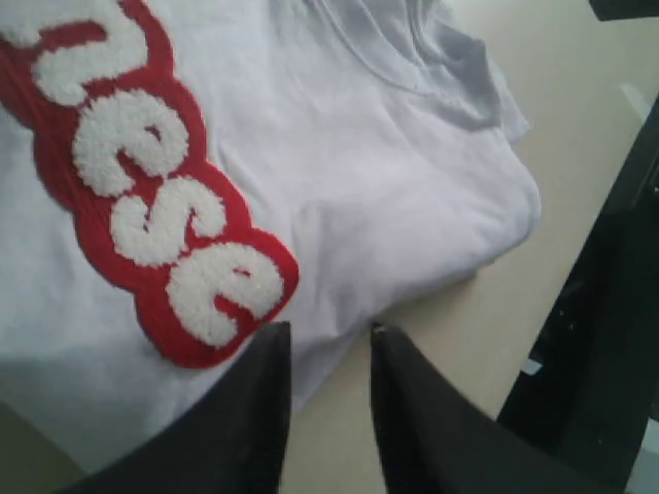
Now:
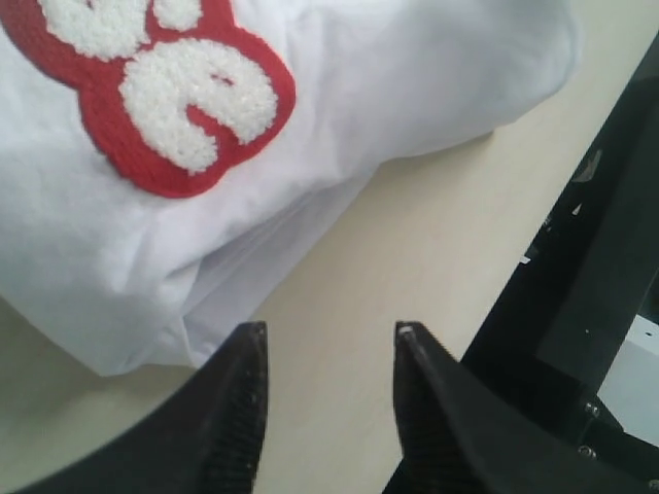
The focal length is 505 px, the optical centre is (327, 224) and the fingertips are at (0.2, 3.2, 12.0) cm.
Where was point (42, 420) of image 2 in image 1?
out of view
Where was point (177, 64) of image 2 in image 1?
[208, 264]
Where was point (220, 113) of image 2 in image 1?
[240, 299]
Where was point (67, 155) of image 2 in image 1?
[125, 346]
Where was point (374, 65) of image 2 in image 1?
[362, 241]
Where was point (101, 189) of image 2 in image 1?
[148, 369]
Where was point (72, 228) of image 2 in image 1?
[125, 402]
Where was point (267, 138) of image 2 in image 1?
[276, 312]
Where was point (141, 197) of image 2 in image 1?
[178, 371]
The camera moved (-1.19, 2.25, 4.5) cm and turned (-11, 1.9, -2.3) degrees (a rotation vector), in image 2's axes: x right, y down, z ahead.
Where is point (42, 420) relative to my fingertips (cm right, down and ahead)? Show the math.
Same point in image 1: out of view, so can't triangulate
Depth ≈ 18.8 cm
Right of the camera = (x − centre x) × depth ÷ focal length = (42 − 327) × 18.8 ÷ 505 = -10.6 cm
Down from the camera = (y − centre y) × depth ÷ focal length = (420 − 224) × 18.8 ÷ 505 = 7.3 cm
Offset = (right, down, depth) − fingertips = (-10.6, 7.3, 18.8) − (0.2, 3.2, 12.0) = (-10.8, 4.1, 6.8) cm
Between the fingers? no
